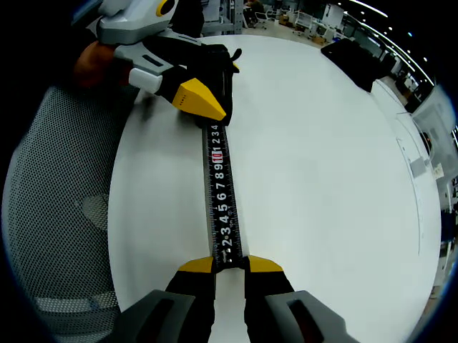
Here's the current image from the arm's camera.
Q: Is the tape measure's width under 1 centimeter? Write 1 for yes and 0 for no.
A: 0
Q: Say the depth of the tape measure.
A: I'd estimate 12.0 centimeters.
